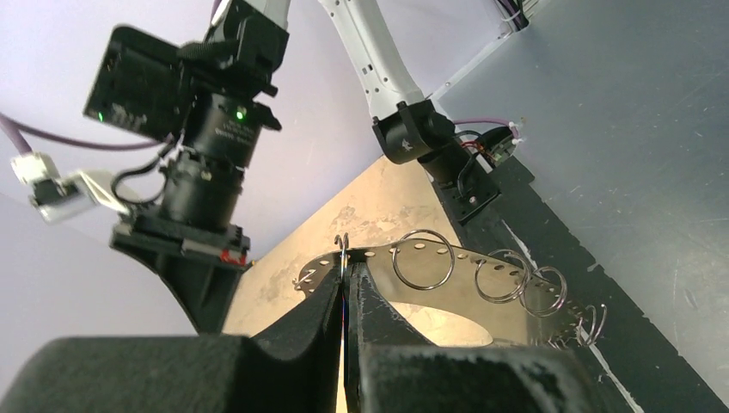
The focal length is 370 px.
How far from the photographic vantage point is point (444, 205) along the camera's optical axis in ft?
1.816

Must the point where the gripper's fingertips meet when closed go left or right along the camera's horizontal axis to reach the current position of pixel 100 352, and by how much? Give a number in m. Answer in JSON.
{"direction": "left", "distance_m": 0.016}

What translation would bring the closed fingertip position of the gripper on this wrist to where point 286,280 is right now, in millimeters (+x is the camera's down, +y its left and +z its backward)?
(122, 166, -621)

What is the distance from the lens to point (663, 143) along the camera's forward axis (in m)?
0.369

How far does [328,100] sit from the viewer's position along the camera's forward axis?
30.64 inches

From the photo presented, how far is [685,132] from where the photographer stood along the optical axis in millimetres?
359

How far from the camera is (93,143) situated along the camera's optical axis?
0.767 m

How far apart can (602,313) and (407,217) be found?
332 mm

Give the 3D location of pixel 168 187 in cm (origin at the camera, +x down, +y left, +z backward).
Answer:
(-1.8, 16.0, -29.0)

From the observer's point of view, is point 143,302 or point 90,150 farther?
point 143,302

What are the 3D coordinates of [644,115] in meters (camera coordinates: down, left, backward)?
(-0.104, -0.303, -0.404)

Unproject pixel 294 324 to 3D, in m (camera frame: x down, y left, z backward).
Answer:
(0.027, 0.018, -0.086)

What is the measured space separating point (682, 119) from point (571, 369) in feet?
1.518

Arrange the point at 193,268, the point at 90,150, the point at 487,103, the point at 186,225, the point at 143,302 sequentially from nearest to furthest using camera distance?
the point at 186,225 → the point at 193,268 → the point at 487,103 → the point at 90,150 → the point at 143,302

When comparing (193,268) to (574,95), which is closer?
(193,268)

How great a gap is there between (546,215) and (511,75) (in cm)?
32.6

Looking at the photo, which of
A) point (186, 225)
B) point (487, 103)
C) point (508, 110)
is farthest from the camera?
point (487, 103)

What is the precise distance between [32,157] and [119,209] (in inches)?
2.46

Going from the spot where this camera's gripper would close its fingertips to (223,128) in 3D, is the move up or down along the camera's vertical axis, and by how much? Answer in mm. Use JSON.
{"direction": "up", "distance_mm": 88}

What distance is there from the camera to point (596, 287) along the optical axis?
13.12 inches

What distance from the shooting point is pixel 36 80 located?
688mm

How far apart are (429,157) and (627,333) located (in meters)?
0.313

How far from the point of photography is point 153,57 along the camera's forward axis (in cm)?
26.0

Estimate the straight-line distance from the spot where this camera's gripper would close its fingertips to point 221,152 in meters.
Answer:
0.193

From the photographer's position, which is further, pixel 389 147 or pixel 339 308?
pixel 389 147

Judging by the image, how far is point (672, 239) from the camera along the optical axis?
1.026 feet

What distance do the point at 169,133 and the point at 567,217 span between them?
38.8 cm
